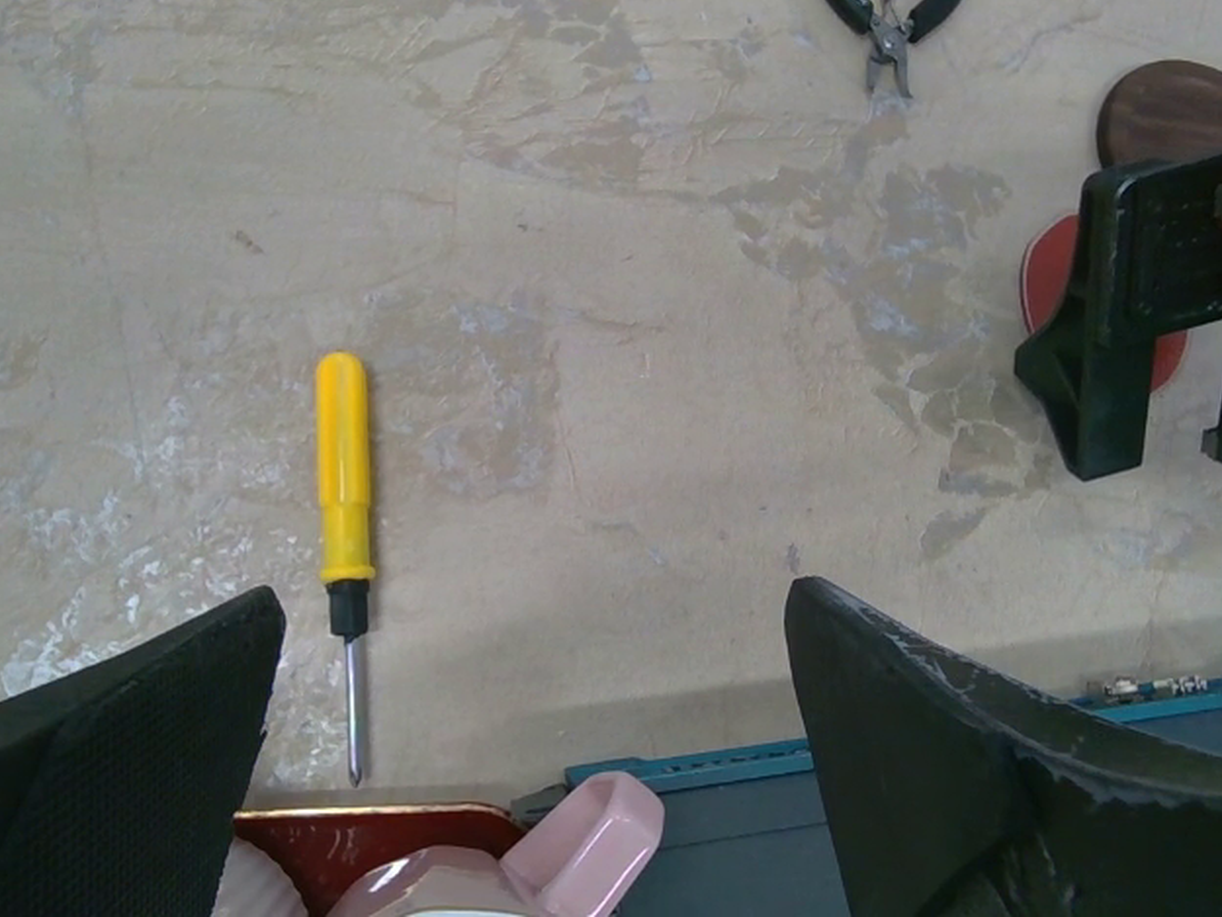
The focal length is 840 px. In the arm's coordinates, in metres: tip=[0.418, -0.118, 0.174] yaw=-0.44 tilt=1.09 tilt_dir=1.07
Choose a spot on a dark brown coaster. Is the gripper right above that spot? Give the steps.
Dark brown coaster: pixel (1183, 114)
Going straight down, the gripper lands at: (507, 636)
Gap right in the image ≈ 0.300 m
Gap up in the image ≈ 0.232 m
Image right, in the arm's axes = (cos(yaw), sin(yaw)) = (cos(-0.44), sin(-0.44)) = (0.905, -0.426)
Image up, in the arm's axes = (-sin(yaw), cos(yaw)) = (0.426, 0.905)
Move = gap right * image right + gap up * image up = 0.300 * (0.905, -0.426) + 0.232 * (0.426, 0.905) = (0.370, 0.082) m
Goal = tip + move = (0.418, -0.118) + (0.370, 0.082) = (0.788, -0.036) m
Length of the move = sqrt(0.370^2 + 0.082^2) = 0.379 m
Lined up (within 0.02 m)? 0.379 >= 0.02, so no
